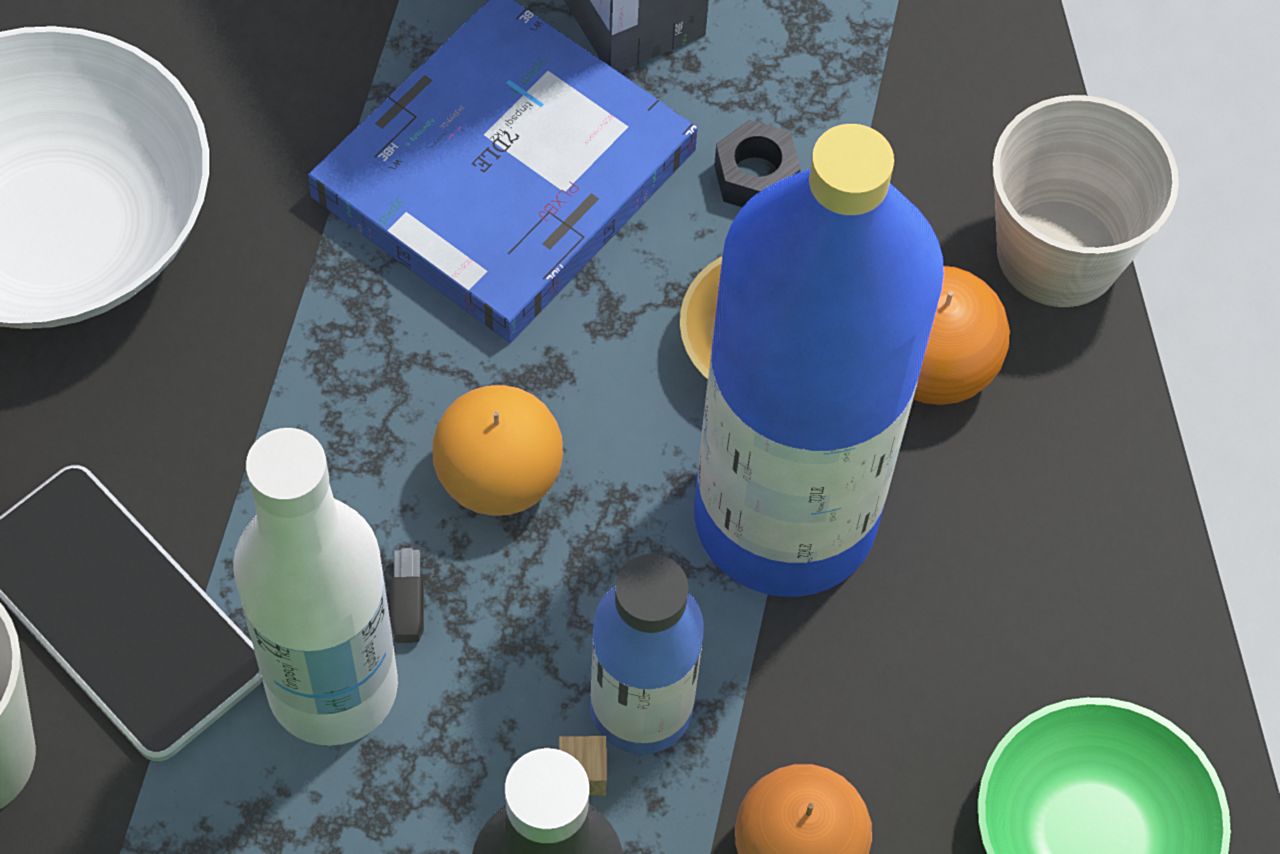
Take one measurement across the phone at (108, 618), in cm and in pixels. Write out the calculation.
True size ≈ 7.0 cm
Edges: (60, 663), (173, 560)
Size in the image = sqrt((173 - 60)^2 + (663 - 560)^2) = 153 px
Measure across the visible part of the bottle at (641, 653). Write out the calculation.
True size ≈ 4.5 cm
Edges: (592, 651), (699, 656)
Size in the image = sqrt((699 - 592)^2 + (656 - 651)^2) = 107 px
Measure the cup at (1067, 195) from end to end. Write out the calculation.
True size ≈ 10.1 cm
Edges: (1003, 272), (1137, 113)
Size in the image = sqrt((1137 - 1003)^2 + (272 - 113)^2) = 208 px
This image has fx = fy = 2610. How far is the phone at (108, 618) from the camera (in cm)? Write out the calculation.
Depth = focal length * true size / size in the image = 2610 * 7.0 / 153 = 119.4 cm
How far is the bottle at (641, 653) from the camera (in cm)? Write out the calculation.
Depth = focal length * true size / size in the image = 2610 * 4.5 / 107 = 109.8 cm
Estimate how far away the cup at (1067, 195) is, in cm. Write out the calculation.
Depth = focal length * true size / size in the image = 2610 * 10.1 / 208 = 126.7 cm
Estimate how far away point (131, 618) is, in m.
1.198
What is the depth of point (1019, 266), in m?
1.273
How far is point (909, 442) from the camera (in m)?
1.261
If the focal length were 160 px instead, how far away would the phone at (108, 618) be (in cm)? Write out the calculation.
Depth = focal length * true size / size in the image = 160 * 7.0 / 153 = 7.3 cm
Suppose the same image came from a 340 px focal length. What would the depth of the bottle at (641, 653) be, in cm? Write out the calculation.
Depth = focal length * true size / size in the image = 340 * 4.5 / 107 = 14.3 cm
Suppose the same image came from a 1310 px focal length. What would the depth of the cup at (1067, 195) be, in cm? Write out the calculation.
Depth = focal length * true size / size in the image = 1310 * 10.1 / 208 = 63.6 cm
